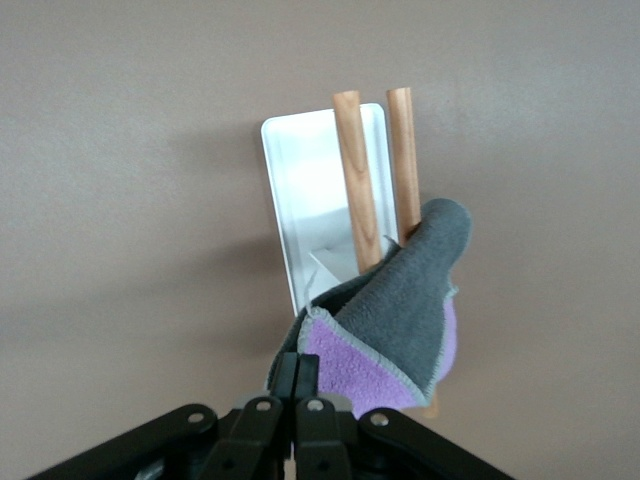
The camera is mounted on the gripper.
**Question:** Tell me the distance between the camera and the spot at pixel (403, 449).
**Answer:** 9.7 cm

**Question:** Does the towel at (399, 315) or the spot at pixel (451, 264) sit farther from the camera?
**Answer:** The spot at pixel (451, 264)

**Question:** Need to know how much deeper the spot at pixel (503, 429) is than the spot at pixel (226, 257).
**Answer:** 11.8 cm

